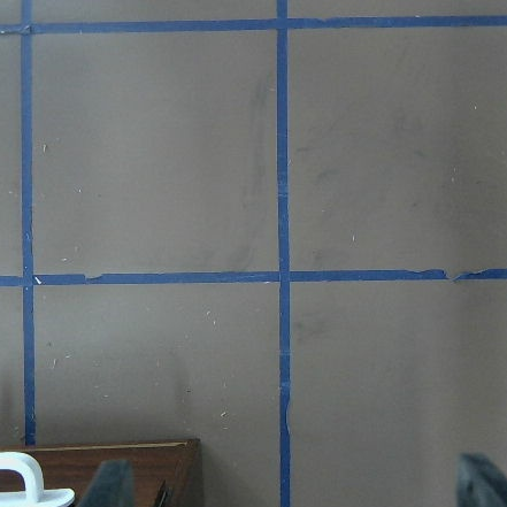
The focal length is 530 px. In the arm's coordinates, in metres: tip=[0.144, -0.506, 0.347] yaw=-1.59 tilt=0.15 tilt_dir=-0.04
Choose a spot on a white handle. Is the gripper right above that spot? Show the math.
White handle: at (35, 500)
Spot straight below the gripper: (266, 355)
Error right in the image ≈ -0.170 m
Error up in the image ≈ -0.088 m
Image right, in the arm's axes = (cos(yaw), sin(yaw)) = (cos(-1.59), sin(-1.59)) = (-0.019, -1.000)
Image up, in the arm's axes = (-sin(yaw), cos(yaw)) = (1.000, -0.019)
Move = error right × image right + error up × image up = -0.170 × (-0.019, -1.000) + (-0.088) × (1.000, -0.019) = (-0.085, 0.172) m
Goal = tip + move = (0.144, -0.506) + (-0.085, 0.172) = (0.059, -0.334) m
Distance to move = √((-0.085)² + 0.172²) = 0.192 m
Lined up (within 0.02 m)? 0.192 ≥ 0.02, so no
